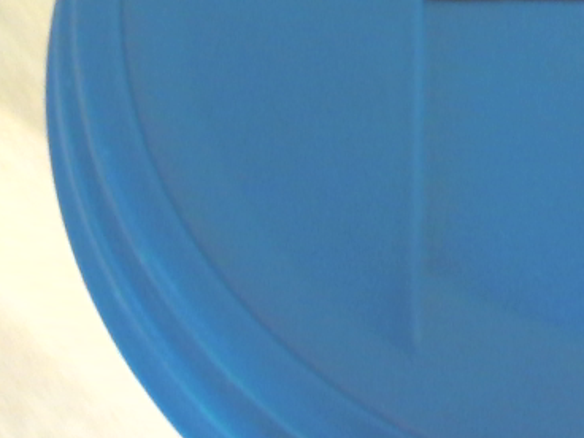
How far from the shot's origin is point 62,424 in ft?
1.225

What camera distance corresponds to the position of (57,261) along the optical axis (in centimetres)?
36.2

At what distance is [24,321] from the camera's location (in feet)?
1.198

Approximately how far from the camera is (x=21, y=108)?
35.1 cm

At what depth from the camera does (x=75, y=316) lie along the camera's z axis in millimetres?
367

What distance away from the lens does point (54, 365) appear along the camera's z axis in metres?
0.369

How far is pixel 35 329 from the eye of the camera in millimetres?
366

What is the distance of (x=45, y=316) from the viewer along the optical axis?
365 mm

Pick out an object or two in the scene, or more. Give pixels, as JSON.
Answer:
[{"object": "lid", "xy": [475, 188]}]
